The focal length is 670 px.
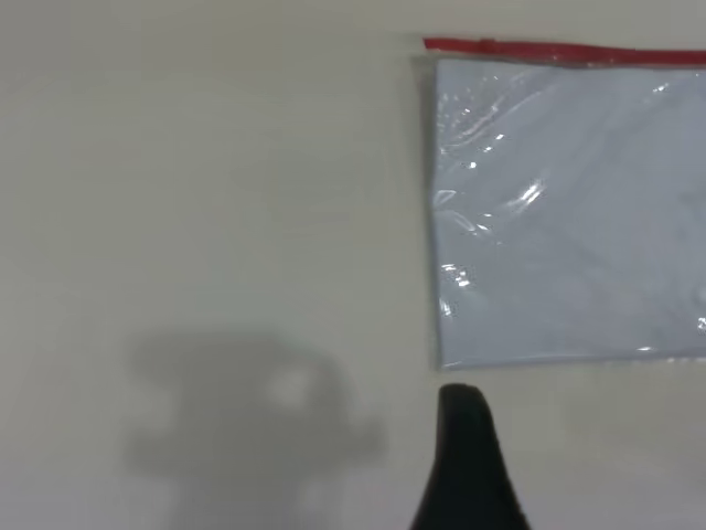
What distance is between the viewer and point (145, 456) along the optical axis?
43.1 cm

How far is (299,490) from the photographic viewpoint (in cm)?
44.1

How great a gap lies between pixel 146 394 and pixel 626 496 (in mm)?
332

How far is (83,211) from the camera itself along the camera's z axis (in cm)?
44.8

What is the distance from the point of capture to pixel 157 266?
1.474 ft

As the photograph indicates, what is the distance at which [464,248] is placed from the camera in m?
0.48

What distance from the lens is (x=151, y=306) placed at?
44.5 centimetres

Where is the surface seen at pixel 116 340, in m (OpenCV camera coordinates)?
(-0.157, 0.044, 0.439)

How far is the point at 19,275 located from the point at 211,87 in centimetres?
17.8

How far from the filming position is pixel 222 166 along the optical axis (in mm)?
466

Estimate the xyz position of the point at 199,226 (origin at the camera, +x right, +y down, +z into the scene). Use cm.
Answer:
(-10.9, -3.1, 45.7)

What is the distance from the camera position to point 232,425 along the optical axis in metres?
0.44

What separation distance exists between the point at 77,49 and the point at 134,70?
1.56 inches

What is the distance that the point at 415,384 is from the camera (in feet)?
1.51

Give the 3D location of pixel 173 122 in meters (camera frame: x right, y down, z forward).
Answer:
(-0.128, -0.104, 0.466)

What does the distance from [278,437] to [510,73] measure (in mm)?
306

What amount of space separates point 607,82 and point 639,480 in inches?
11.35

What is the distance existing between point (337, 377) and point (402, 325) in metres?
0.06
